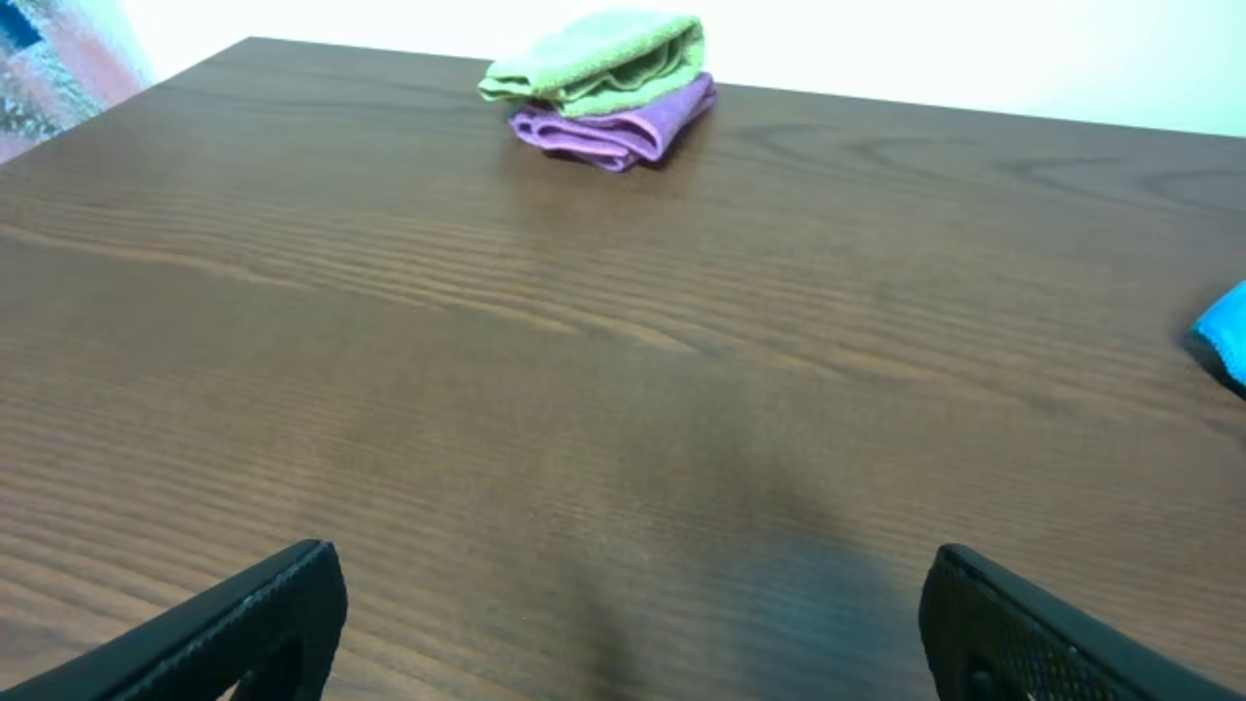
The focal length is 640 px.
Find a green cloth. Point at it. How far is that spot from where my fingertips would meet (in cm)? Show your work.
Where the fingertips would meet: at (621, 575), depth: about 9.5 cm
Green cloth: at (625, 57), depth: about 43.9 cm
Forward = object depth - fingertip depth = 43.9 - 9.5 = 34.4 cm
Right of the fingertips: about 0.0 cm
Down from the fingertips: about -23.9 cm
Straight-line distance = sqrt(forward^2 + right^2 + down^2) = sqrt(34.4^2 + 0.0^2 + (-23.9)^2) = 41.9 cm
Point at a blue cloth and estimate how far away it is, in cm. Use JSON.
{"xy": [1213, 330], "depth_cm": 31.8}
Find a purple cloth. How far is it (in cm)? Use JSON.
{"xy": [612, 139], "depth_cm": 43.9}
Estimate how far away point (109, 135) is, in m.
0.490
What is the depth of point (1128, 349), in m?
0.330
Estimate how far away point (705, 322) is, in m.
0.343
